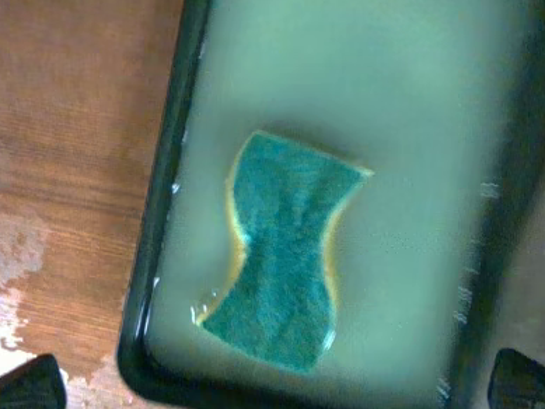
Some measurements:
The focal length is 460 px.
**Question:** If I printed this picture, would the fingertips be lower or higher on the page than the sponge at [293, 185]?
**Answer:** lower

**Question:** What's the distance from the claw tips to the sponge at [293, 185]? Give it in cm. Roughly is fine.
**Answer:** approx. 15 centimetres

